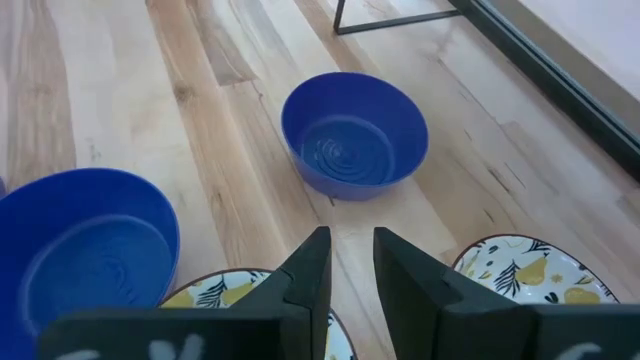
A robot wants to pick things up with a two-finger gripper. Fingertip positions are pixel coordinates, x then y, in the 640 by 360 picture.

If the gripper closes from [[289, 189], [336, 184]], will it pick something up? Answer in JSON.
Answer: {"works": false, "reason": "slips"}

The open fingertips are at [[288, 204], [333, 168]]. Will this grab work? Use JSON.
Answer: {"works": true}

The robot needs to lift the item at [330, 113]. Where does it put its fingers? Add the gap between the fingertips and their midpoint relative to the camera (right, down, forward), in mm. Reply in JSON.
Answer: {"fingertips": [[377, 151], [437, 153]], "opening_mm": 55, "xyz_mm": [75, -25, 283]}

